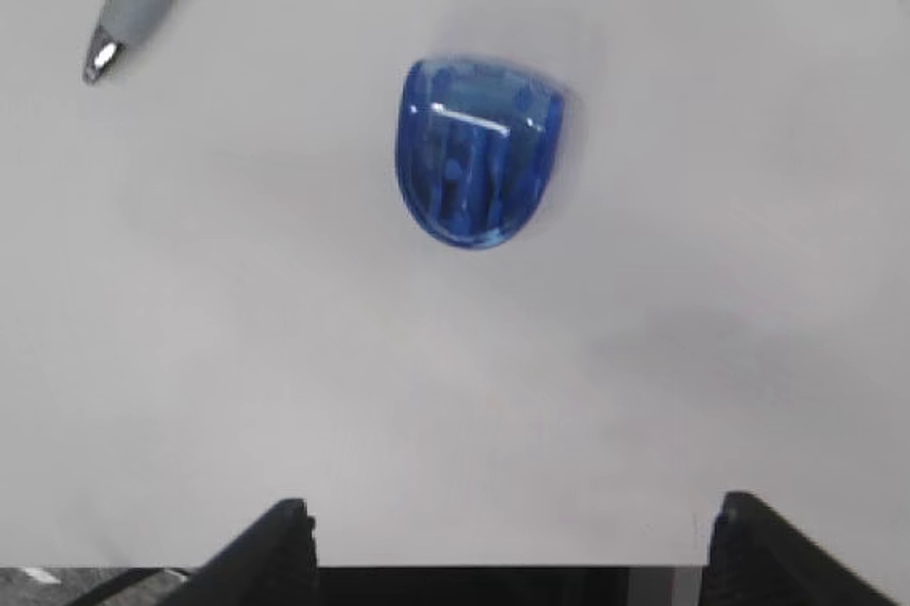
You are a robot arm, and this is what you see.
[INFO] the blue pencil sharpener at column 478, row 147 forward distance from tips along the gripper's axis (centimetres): 8
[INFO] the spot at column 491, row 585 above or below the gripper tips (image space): below
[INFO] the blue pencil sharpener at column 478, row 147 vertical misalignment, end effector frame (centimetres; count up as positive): 4
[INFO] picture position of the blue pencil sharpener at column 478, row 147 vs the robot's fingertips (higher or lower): higher
